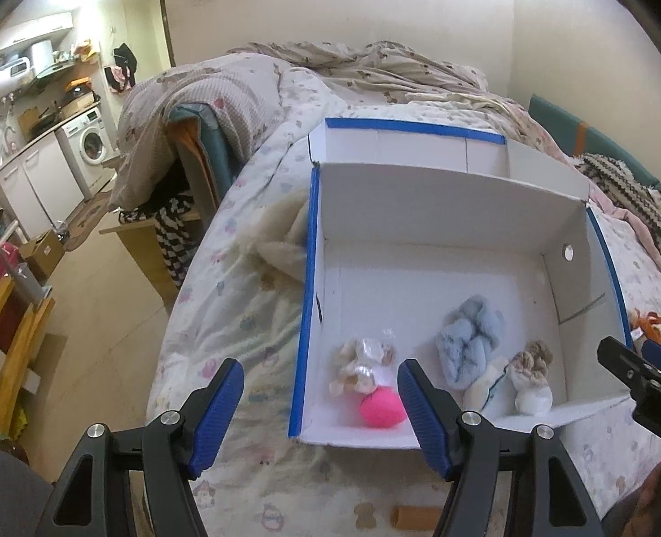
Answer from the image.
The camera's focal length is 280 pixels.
| closest between the bright pink ball located at x=383, y=407 and the point at x=195, y=374 | the bright pink ball located at x=383, y=407 |
| 3D distance between the bright pink ball located at x=383, y=407 and the point at x=195, y=374 | 20.2 centimeters |
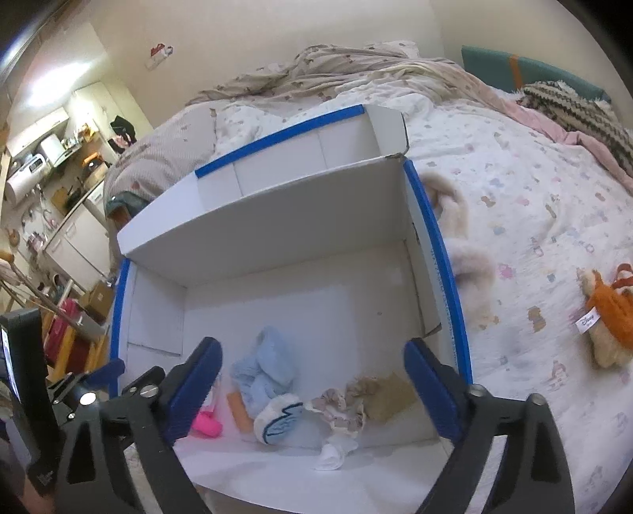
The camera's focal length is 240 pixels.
| closest between the point at x=367, y=338 and the point at x=329, y=441 | the point at x=329, y=441 |
| 3D distance between the fluffy light-blue plush located at x=265, y=367 and the beige scrunchie located at x=344, y=403 | 8.1 centimeters |
